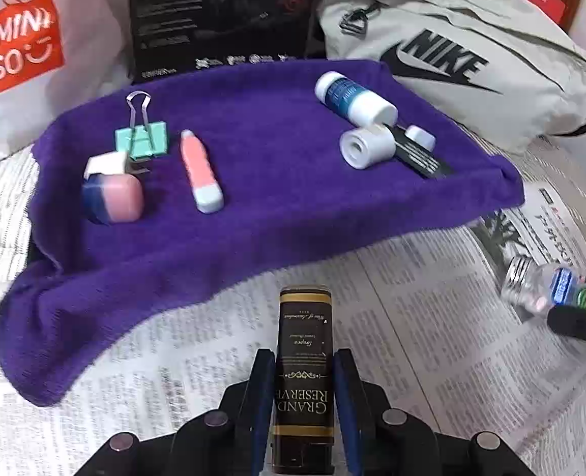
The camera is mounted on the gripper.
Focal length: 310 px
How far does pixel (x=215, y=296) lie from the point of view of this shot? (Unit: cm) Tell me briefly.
Measured from the camera, pixel (x=215, y=296) is 15.9 cm away.
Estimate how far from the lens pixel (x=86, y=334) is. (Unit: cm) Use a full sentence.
Relative to the camera, pixel (x=86, y=334) sits at a depth of 12.2 cm.
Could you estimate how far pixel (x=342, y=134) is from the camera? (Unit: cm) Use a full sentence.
The estimated depth of pixel (x=342, y=134) from the camera is 26.1 cm.
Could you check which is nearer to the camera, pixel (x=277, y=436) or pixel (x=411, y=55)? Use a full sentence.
When pixel (x=277, y=436) and pixel (x=411, y=55) are compared by distance to the camera, the closer is pixel (x=277, y=436).
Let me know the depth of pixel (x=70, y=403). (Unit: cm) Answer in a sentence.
The distance from the camera to pixel (x=70, y=403) comes out to 11.2 cm.
